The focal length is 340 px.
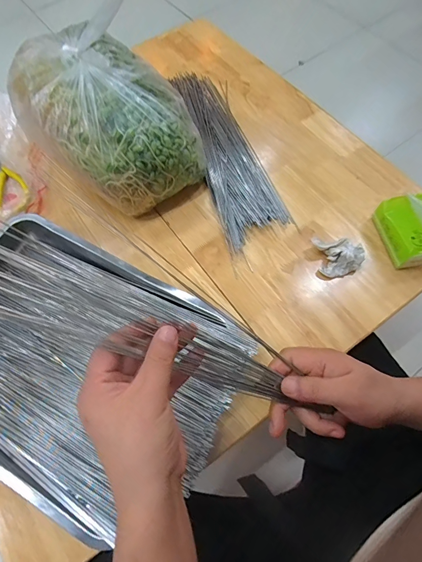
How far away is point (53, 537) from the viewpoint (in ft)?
1.276

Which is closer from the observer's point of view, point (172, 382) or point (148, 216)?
point (172, 382)

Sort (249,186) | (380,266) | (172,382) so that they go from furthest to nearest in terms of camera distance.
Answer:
(249,186) > (380,266) > (172,382)

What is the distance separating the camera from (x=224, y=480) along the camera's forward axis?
876 mm

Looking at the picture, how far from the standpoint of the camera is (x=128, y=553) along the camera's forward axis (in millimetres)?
228

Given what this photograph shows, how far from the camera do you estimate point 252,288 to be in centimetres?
50.2

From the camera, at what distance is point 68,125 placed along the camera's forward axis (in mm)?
448

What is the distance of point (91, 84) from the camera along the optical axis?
47.0 centimetres

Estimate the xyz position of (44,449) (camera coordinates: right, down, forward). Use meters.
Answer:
(-0.191, 0.194, 0.392)

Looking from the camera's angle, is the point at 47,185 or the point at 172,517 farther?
the point at 47,185

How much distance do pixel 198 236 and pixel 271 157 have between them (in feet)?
0.667

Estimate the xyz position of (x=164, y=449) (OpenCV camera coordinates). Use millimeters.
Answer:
(-33, 121, 244)

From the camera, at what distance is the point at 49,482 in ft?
1.231

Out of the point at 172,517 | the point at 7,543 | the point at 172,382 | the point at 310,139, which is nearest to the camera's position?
the point at 172,517

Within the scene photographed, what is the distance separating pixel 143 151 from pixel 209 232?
0.154m

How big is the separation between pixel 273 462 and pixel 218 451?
573mm

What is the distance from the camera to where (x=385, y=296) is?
491mm

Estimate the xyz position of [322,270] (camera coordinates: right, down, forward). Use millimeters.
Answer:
(164, -15, 502)

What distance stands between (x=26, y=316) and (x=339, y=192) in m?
0.512

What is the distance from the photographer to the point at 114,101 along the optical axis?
0.468 metres

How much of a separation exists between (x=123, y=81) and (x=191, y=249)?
25.5 centimetres

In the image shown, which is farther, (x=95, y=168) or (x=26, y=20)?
(x=26, y=20)

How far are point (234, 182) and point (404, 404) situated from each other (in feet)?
1.303
